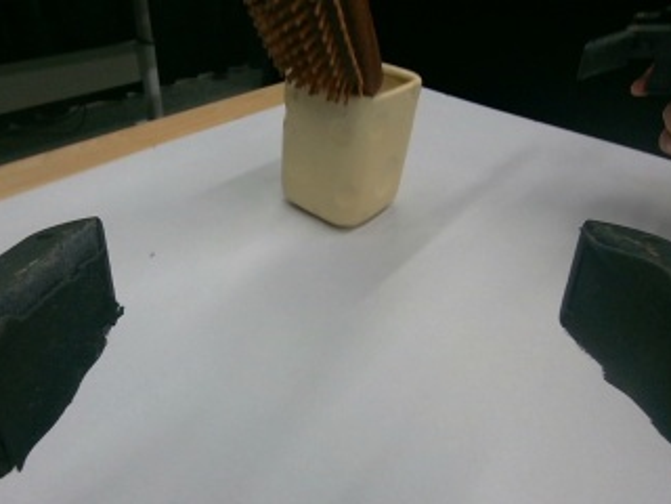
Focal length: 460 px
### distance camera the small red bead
I can't spot any small red bead.

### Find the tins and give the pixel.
I can't find the tins in this picture.

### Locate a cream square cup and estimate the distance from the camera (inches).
(347,148), 12.7 inches

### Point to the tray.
I can't see the tray here.

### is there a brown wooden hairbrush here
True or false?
true

